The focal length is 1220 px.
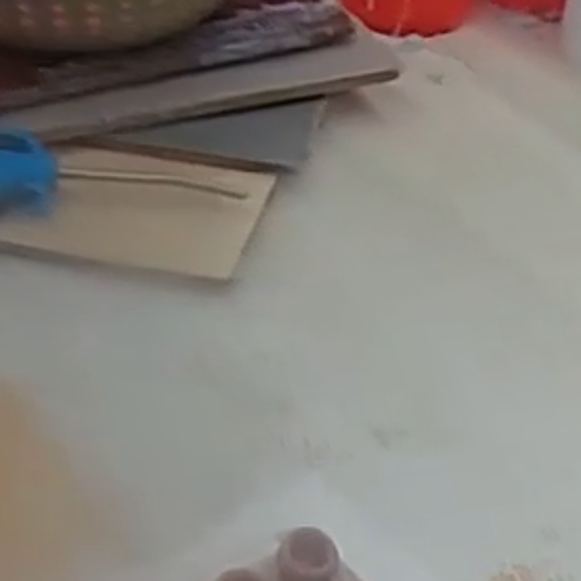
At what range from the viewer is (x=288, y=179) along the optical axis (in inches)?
27.15

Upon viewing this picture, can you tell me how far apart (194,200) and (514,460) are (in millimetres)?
225

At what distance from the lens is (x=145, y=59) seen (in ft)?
2.39

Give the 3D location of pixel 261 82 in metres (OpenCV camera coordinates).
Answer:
(-0.018, -0.125, 0.734)

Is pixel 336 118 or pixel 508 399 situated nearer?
pixel 508 399

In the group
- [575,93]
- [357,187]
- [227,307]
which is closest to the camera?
[227,307]

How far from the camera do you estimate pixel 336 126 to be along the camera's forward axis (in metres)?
0.74

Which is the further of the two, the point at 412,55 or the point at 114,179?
the point at 412,55

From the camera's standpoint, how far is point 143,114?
2.329ft

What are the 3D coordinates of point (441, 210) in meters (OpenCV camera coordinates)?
(0.089, -0.047, 0.712)

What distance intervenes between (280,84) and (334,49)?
0.05 metres

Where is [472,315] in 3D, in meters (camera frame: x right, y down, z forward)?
(0.096, 0.013, 0.640)

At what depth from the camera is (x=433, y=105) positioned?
31.32 inches

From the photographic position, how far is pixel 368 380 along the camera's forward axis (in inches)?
22.64

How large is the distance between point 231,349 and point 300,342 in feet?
0.11

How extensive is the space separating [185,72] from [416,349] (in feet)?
0.78

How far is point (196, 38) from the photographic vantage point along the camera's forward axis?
2.401 feet

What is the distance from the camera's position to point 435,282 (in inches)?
25.94

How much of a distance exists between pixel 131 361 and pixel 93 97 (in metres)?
0.19

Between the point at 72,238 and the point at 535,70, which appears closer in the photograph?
the point at 72,238

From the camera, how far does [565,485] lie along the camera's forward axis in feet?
1.78

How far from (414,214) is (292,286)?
0.11 m

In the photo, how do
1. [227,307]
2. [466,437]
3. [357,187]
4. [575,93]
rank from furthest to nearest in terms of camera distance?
[575,93] > [357,187] > [227,307] > [466,437]
